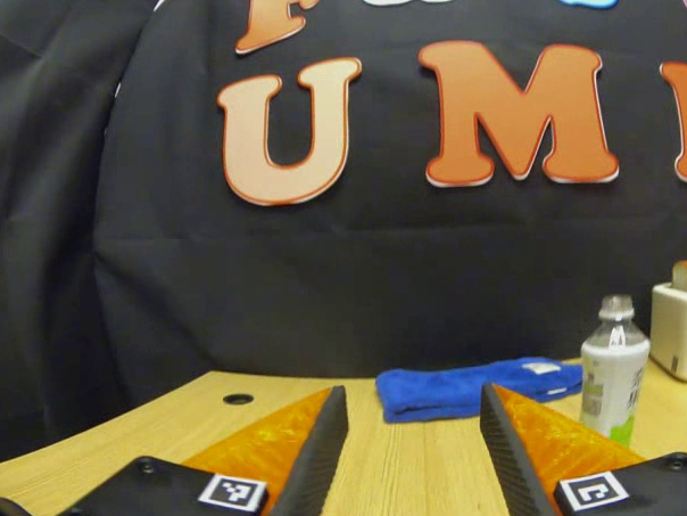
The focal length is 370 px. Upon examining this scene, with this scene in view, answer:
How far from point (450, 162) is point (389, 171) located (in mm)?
112

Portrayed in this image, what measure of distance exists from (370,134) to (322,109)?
11.3 cm

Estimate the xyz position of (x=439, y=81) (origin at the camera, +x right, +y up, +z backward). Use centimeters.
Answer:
(16.7, 37.2, -58.6)

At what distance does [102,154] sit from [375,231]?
657 mm

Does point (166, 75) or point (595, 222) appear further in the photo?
point (166, 75)

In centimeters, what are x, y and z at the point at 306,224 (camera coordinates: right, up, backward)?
(-7.0, 6.9, -67.4)

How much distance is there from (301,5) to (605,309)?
0.882 meters

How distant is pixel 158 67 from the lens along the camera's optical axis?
70.1cm

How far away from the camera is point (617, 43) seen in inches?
18.48

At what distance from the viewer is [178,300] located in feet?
2.392

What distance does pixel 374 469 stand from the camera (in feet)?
1.207

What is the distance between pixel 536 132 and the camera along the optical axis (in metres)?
0.545

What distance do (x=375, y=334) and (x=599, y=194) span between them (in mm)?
513

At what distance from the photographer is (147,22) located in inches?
27.17

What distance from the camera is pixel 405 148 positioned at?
620 mm

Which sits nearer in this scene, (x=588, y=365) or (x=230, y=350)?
(x=588, y=365)

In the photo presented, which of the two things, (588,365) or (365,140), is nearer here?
(588,365)

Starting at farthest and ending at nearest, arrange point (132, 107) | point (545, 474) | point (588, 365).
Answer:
point (132, 107)
point (588, 365)
point (545, 474)

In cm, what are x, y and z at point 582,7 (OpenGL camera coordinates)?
(48.9, 62.5, -47.9)

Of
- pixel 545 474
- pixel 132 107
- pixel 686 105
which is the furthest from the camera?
pixel 132 107

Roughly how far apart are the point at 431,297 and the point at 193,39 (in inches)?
35.10

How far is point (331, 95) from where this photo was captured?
2.093ft

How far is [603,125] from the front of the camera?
504 millimetres
